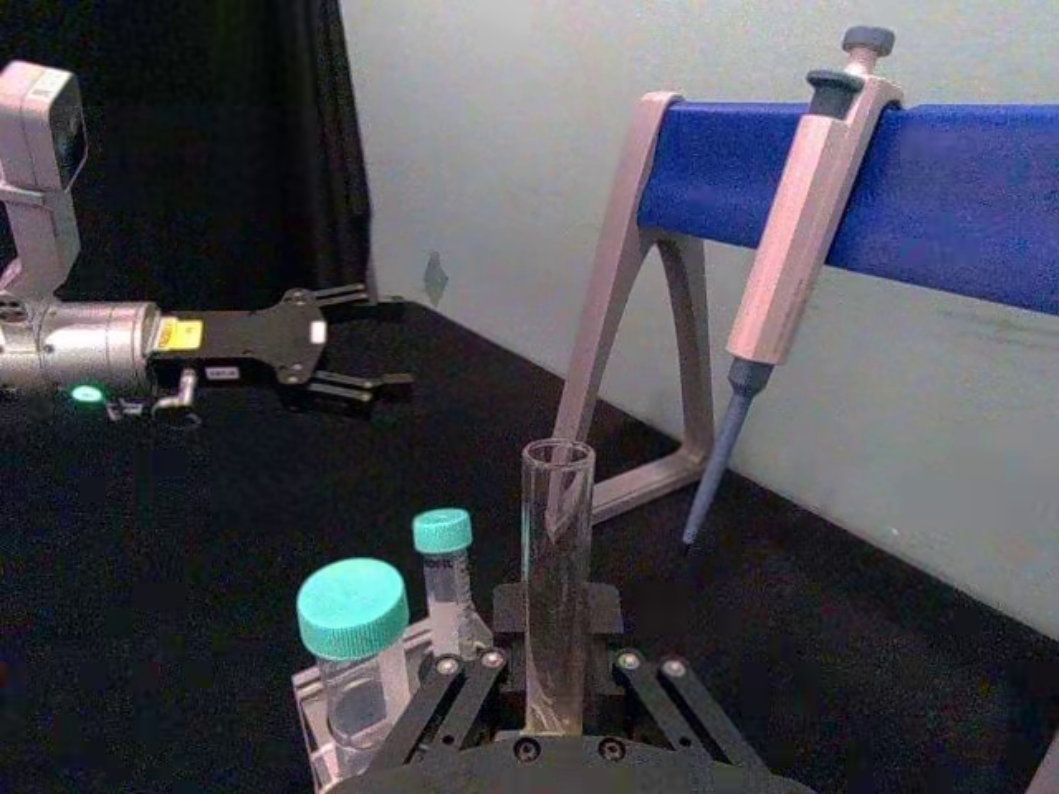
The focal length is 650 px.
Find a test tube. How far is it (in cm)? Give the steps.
Pixel: (556, 545)
Endpoints: (523, 586), (588, 586)
Apparent size = 588 − 523 = 65 px
True size ≈ 1.4 cm
Depth = focal length × true size / apparent size = 650 × 1.4 / 65 = 14.0 cm
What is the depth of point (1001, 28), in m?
0.313
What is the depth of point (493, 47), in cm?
64.5
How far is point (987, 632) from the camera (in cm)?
35.5
